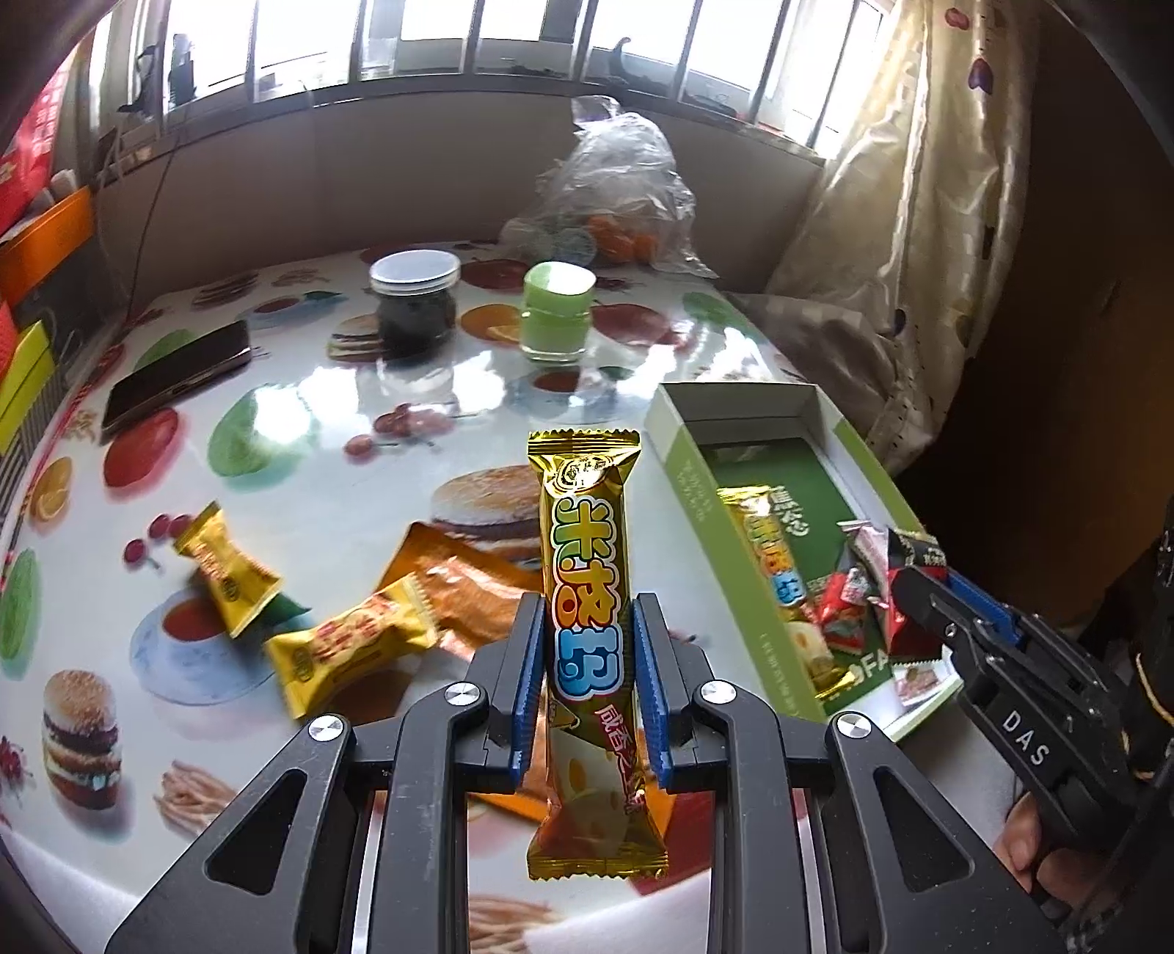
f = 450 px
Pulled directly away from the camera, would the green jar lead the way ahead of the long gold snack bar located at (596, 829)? Yes
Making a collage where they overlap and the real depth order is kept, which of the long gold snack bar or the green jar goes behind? The green jar
